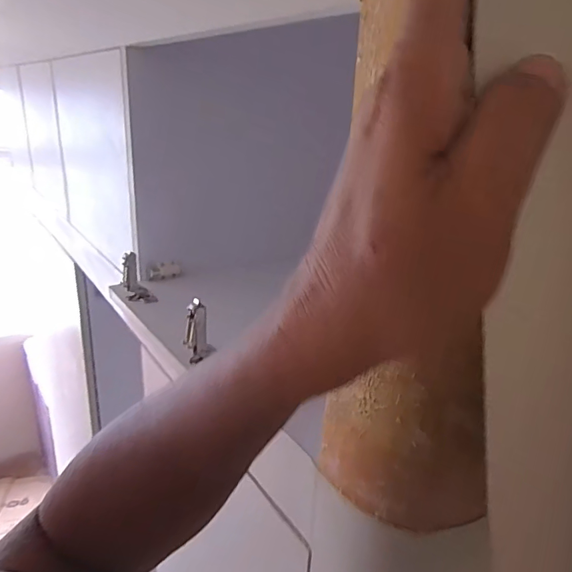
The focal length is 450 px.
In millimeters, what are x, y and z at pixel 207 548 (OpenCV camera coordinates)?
(-213, 729, 1304)

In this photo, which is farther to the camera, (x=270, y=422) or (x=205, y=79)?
(x=205, y=79)

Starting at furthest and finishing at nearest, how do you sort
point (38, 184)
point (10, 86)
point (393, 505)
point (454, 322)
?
point (10, 86), point (38, 184), point (393, 505), point (454, 322)

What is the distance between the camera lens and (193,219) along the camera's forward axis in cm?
81.5

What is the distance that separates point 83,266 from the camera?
109.6cm

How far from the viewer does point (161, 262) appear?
787 mm

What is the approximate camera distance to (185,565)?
1.29m

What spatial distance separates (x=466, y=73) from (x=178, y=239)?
713 millimetres

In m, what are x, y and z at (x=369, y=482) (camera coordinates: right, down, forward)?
(0.068, 0.159, 0.361)

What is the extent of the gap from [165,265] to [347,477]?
1.696 ft

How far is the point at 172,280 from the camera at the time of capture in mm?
799

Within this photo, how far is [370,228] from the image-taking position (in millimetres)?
133

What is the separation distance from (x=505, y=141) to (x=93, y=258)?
1.09 metres

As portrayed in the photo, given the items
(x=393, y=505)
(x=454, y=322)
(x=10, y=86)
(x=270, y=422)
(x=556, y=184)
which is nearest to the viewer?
(x=454, y=322)

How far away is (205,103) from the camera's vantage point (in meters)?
0.76

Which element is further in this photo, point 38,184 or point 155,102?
point 38,184

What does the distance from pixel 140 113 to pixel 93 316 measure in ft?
2.39

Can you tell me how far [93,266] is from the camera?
1.07m

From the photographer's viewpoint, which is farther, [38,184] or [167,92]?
[38,184]

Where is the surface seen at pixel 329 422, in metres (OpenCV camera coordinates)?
(0.039, 0.118, 0.389)

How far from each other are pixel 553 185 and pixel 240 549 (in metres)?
1.32

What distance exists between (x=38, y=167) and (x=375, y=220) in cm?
166.3

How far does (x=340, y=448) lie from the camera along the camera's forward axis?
1.254 feet
